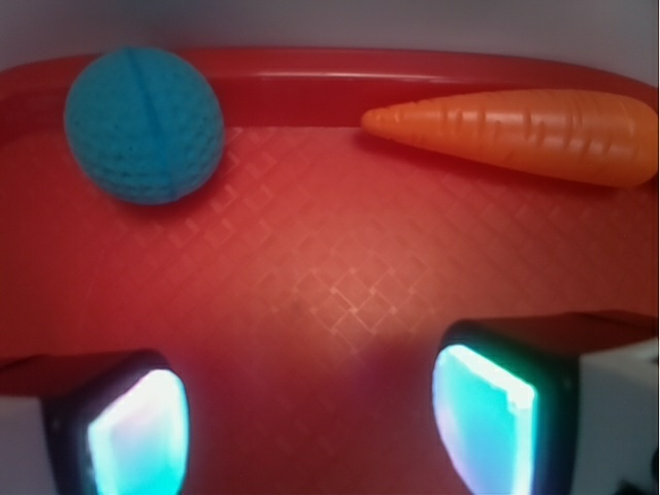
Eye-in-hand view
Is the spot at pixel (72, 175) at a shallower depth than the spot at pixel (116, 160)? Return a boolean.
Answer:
false
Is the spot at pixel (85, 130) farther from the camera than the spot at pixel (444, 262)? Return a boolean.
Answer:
false
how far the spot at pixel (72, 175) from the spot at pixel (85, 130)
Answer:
3.6 cm
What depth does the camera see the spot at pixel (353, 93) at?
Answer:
10.5 cm
